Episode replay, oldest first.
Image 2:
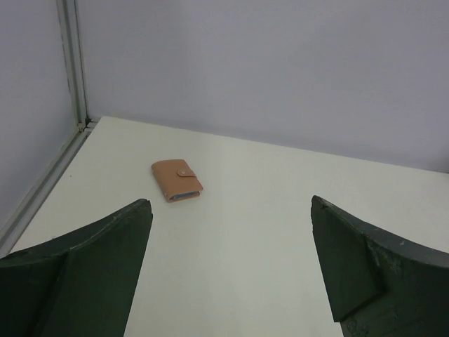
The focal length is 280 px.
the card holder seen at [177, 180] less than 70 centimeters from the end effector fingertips yes
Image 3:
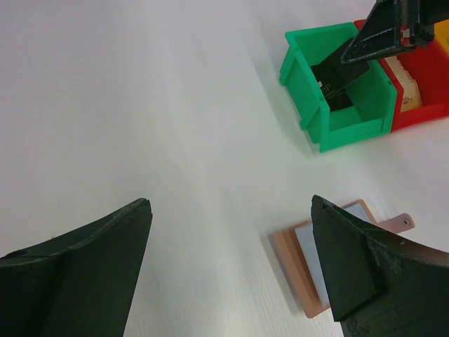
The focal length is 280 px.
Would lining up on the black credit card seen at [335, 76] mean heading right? yes
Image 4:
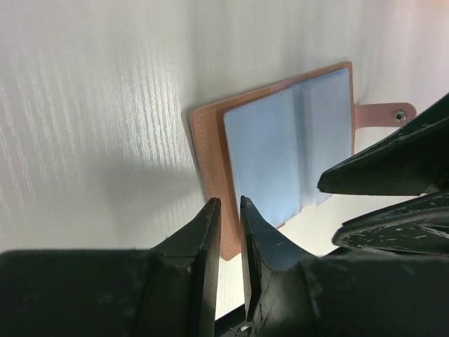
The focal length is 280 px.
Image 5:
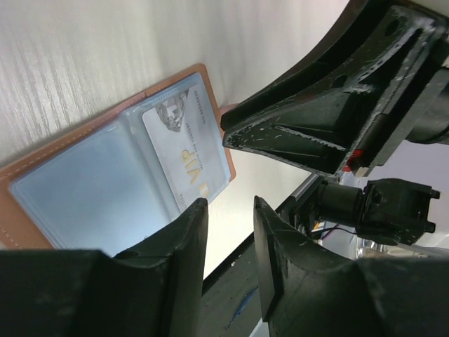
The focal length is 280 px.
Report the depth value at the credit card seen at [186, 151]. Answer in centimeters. 19.4 centimeters
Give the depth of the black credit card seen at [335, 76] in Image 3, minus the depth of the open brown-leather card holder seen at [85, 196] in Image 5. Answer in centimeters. 27.8 centimeters
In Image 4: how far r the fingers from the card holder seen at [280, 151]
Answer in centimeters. 6.0 centimeters
